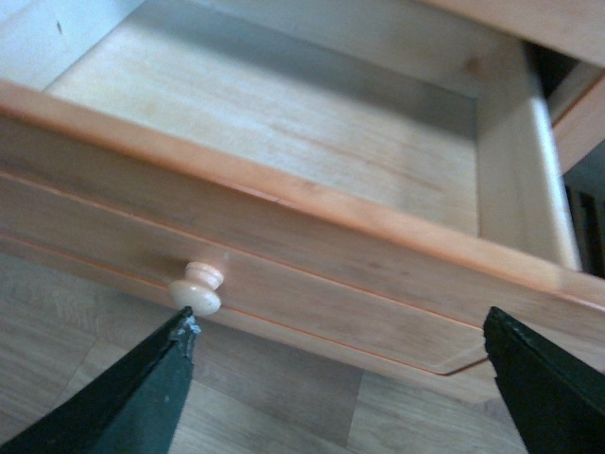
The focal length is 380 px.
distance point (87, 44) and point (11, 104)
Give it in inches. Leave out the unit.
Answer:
8.8
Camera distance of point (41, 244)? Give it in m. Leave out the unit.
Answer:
0.207
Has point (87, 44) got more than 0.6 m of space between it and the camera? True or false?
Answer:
False
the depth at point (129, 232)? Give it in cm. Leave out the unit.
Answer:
16.9
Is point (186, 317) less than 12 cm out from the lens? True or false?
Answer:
True
